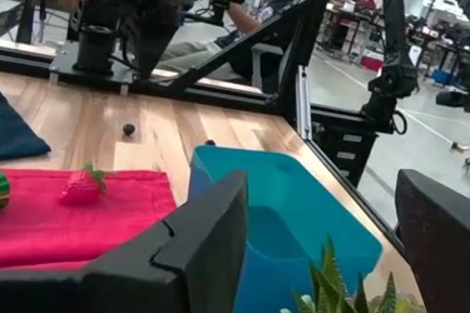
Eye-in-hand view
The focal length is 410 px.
- In the robot's view, is the strawberry near (83, 190) wider than 5.6 centimetres?
A) Yes B) No
- B)
- Does the red cloth near (41, 236) need moving right or left to be centred horizontally in the frame?
A) left B) right
- B)
- In camera-relative terms, what left/right, up/down and forward/back movement carries the red cloth near (41, 236) to the position of the strawberry near (83, 190)?
A) right: 0 centimetres, down: 3 centimetres, forward: 6 centimetres B) right: 0 centimetres, up: 3 centimetres, forward: 6 centimetres
- B)
